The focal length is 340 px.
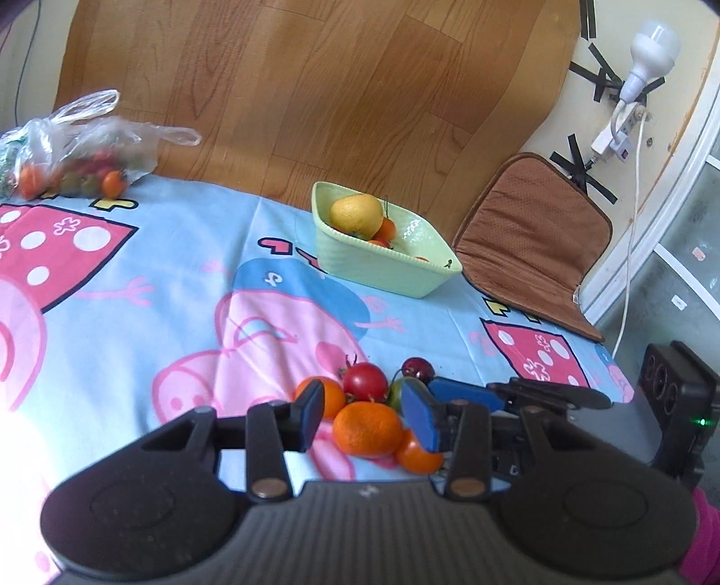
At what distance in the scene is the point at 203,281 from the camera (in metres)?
0.255

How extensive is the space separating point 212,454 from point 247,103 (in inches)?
18.23

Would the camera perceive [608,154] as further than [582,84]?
Yes

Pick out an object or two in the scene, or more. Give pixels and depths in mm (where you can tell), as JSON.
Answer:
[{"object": "mandarin", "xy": [366, 428], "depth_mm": 182}, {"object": "orange tomato", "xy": [330, 395]}, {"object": "green bowl", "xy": [386, 270], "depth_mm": 342}, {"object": "red tomato", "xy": [364, 381], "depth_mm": 222}, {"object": "green tomato", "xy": [396, 394]}, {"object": "cartoon-print tablecloth", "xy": [135, 287], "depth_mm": 217}]

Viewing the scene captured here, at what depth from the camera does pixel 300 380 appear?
22.6 cm

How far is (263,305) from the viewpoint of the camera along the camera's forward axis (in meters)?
0.267

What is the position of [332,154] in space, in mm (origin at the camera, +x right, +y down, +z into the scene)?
(-54, -230, 459)

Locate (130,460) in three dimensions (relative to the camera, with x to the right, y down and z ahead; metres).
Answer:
(-0.055, 0.035, 0.057)

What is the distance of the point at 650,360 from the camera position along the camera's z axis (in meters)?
0.170

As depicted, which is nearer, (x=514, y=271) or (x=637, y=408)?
(x=637, y=408)

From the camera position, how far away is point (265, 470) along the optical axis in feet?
0.216

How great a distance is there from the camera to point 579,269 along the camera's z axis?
66.5 cm

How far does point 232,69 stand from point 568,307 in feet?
2.475

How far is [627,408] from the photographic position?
0.183 meters

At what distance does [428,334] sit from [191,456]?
29.1 centimetres

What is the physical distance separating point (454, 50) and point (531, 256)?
1.379 feet

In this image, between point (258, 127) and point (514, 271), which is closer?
point (258, 127)

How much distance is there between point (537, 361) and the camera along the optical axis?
1.288ft
